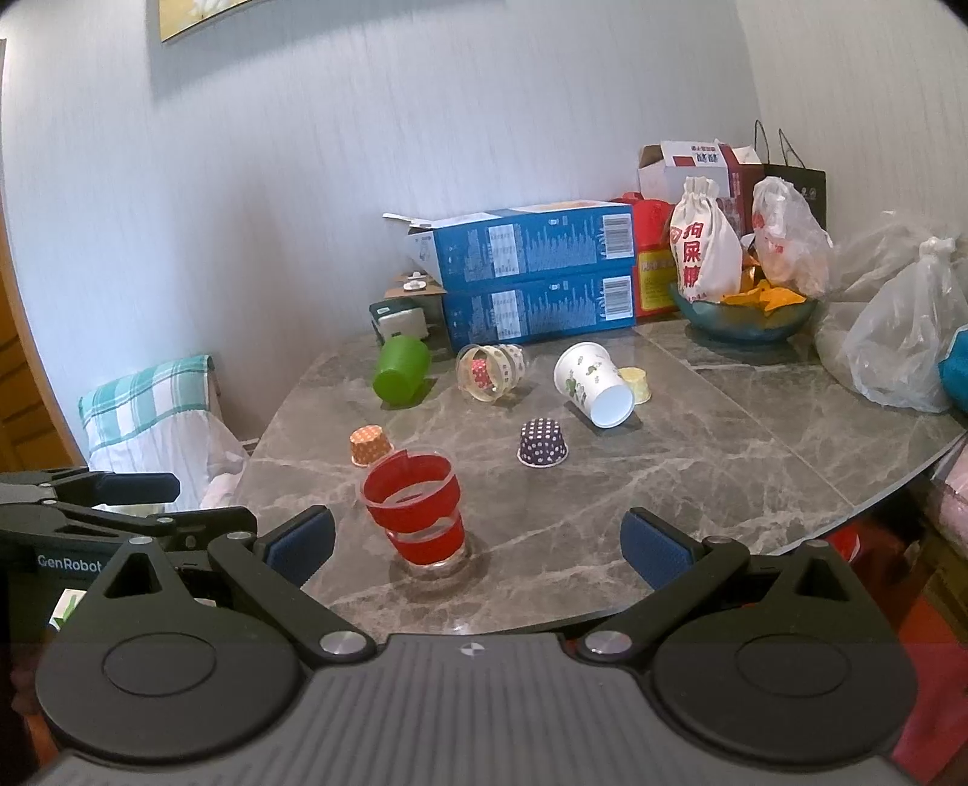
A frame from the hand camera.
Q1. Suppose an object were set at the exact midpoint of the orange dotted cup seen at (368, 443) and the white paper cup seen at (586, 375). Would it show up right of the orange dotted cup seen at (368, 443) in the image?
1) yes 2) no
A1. 1) yes

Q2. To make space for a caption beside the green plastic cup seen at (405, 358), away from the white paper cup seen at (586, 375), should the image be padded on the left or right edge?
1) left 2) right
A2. 1) left

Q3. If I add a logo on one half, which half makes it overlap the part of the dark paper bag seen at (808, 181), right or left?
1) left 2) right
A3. 2) right

